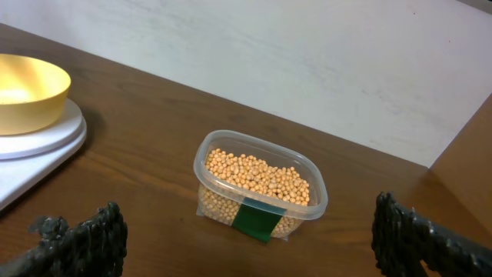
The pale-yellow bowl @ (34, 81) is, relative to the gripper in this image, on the left.
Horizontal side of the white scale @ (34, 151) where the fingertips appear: right
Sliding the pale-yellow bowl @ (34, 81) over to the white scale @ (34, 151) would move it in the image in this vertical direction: down.
